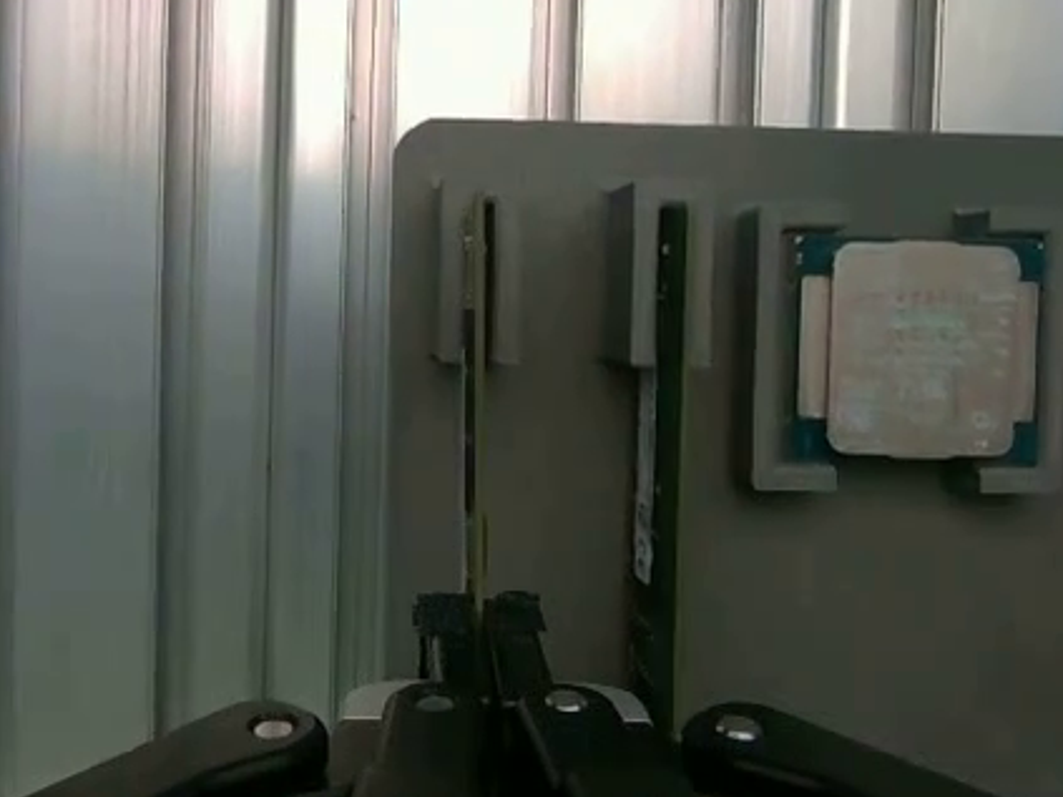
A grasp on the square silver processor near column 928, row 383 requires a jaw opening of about 4.2 centimetres.
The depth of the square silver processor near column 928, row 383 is 19.7 centimetres.
